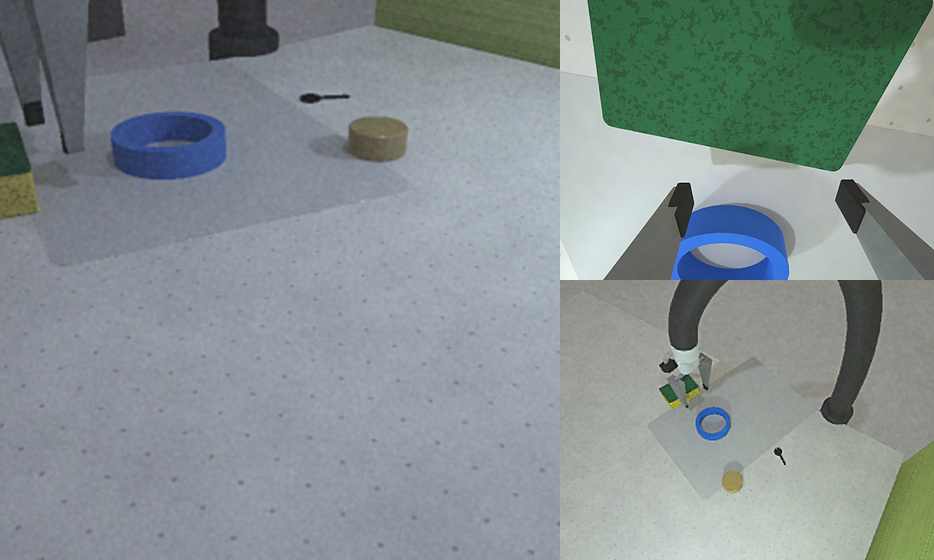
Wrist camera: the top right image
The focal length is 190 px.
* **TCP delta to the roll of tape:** 17 millimetres to the left, then 43 millimetres down, then 7 millimetres forward.
